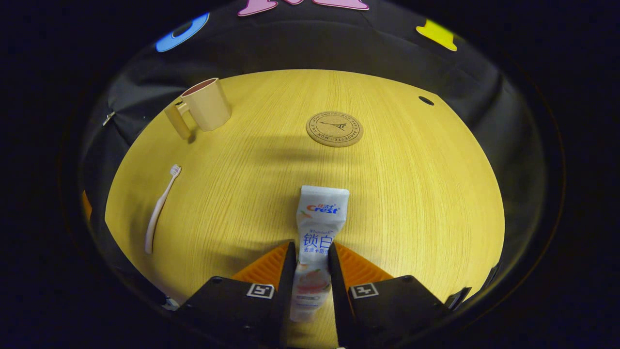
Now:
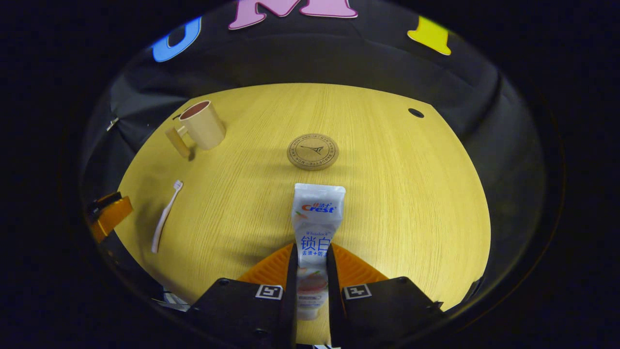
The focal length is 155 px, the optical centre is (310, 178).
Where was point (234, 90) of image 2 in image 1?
[238, 76]
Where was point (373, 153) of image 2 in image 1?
[393, 136]
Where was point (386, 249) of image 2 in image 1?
[419, 234]
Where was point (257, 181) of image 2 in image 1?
[272, 160]
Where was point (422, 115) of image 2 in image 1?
[432, 103]
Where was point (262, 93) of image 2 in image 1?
[268, 78]
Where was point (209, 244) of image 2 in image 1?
[212, 238]
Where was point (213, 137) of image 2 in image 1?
[218, 116]
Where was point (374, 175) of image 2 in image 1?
[397, 157]
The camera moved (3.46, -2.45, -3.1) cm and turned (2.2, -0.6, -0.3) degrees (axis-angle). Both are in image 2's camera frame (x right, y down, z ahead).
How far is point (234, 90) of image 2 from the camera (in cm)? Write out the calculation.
Match in image 1: (238, 76)
Lens distortion: too large to triangulate
Estimated depth ~ 47.9 cm
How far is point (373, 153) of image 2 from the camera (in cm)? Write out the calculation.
Match in image 1: (393, 136)
Lens distortion: too large to triangulate
Estimated depth ~ 28.6 cm
